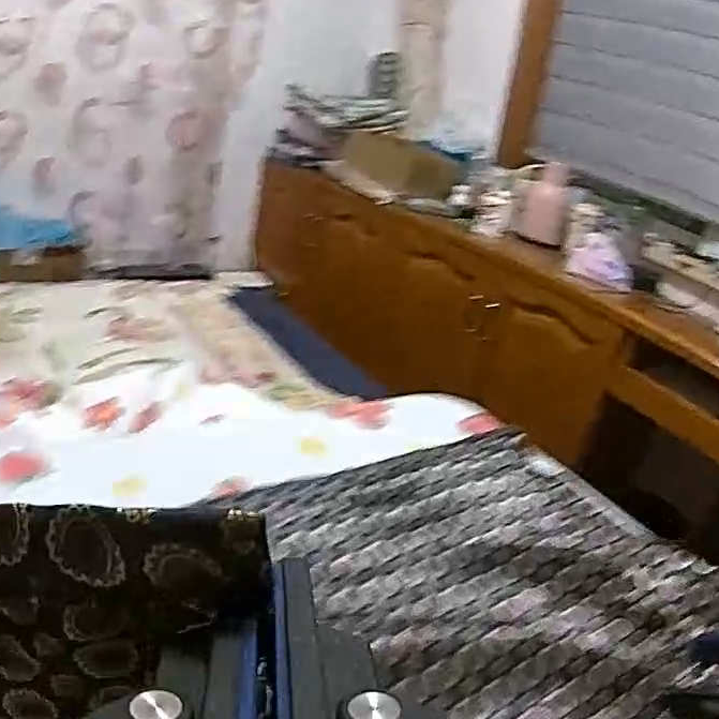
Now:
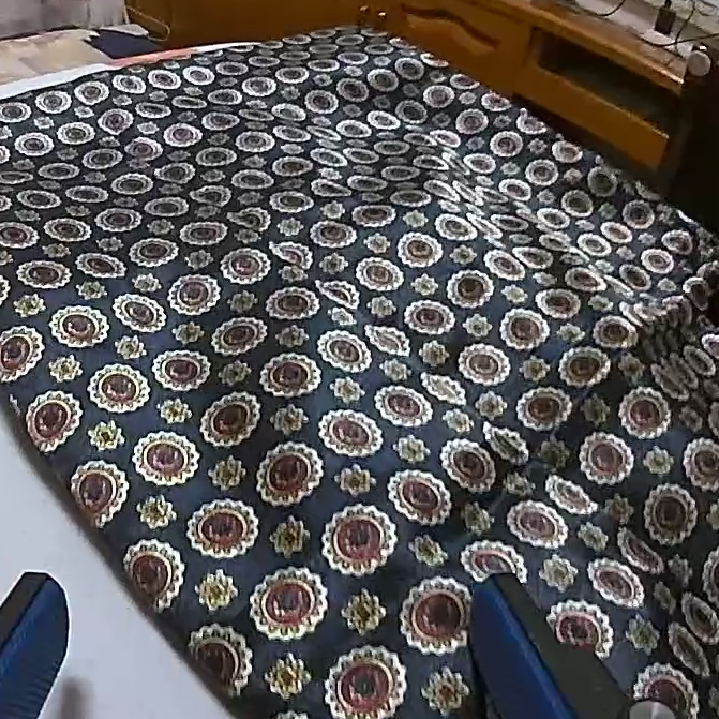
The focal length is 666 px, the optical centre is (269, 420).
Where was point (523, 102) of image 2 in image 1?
[610, 398]
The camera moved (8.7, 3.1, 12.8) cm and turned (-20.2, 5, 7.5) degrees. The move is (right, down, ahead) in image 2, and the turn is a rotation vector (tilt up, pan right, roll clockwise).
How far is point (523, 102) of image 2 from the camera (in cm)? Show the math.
In image 1: (610, 398)
Lens distortion: too large to triangulate
Depth ≈ 113.7 cm
